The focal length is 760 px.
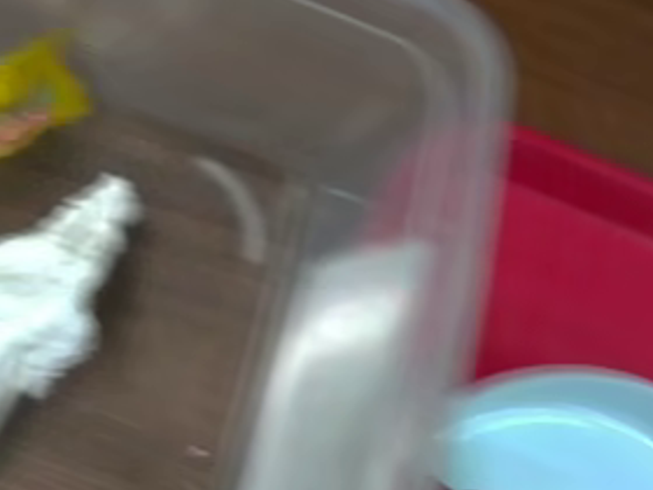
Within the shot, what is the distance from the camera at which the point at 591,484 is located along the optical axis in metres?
0.269

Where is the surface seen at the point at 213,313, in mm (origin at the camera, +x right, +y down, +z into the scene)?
(-37, 22, 241)

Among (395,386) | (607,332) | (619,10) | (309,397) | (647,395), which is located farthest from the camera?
(619,10)

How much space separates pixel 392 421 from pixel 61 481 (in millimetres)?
112

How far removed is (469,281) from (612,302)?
0.487 ft

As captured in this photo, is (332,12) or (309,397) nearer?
(332,12)

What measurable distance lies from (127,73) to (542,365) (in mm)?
171

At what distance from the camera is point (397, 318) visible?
17.2cm

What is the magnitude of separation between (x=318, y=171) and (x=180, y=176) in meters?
0.045

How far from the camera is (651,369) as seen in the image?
29.3 cm

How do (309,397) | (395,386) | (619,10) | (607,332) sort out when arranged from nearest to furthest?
(395,386)
(309,397)
(607,332)
(619,10)

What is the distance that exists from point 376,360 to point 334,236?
7.3 cm

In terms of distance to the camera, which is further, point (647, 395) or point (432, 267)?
point (647, 395)

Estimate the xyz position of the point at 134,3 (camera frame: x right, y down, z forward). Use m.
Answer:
(-0.049, -0.062, 0.189)

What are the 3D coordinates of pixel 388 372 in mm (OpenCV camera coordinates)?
(13, 28, 168)

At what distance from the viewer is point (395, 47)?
0.602 feet

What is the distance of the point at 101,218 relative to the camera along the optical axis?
0.212 m

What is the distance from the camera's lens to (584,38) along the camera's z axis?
1.044ft

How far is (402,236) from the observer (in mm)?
182

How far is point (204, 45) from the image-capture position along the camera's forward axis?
0.661ft

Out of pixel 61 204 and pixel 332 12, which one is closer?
pixel 332 12

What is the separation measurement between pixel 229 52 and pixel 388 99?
0.142 ft

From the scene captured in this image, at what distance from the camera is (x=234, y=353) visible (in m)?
0.240
